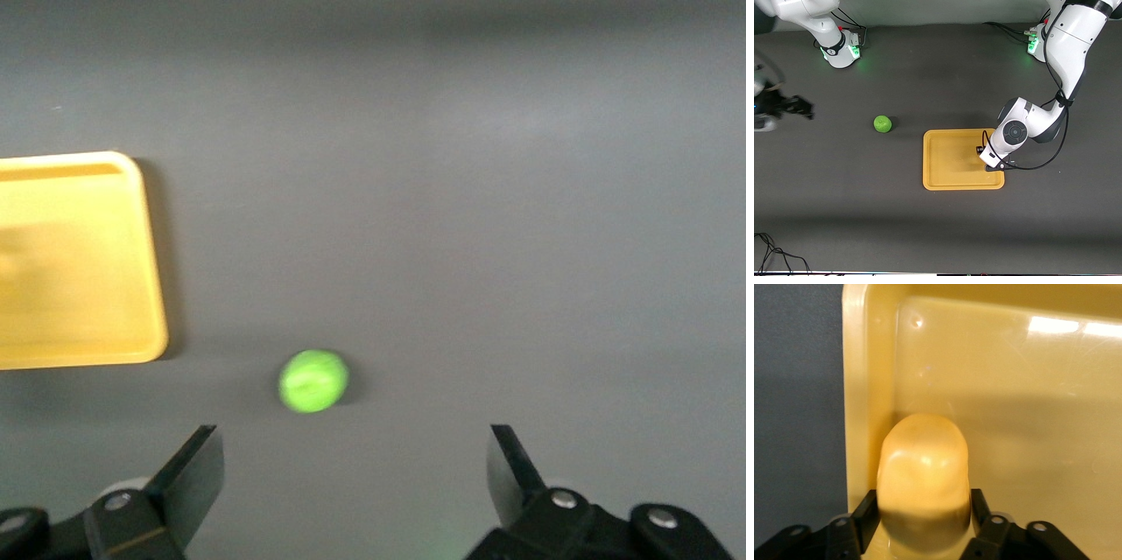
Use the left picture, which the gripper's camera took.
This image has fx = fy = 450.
Q: Let's figure out how wide the apple at (313, 383) is. I need it in cm.
A: 8.7 centimetres
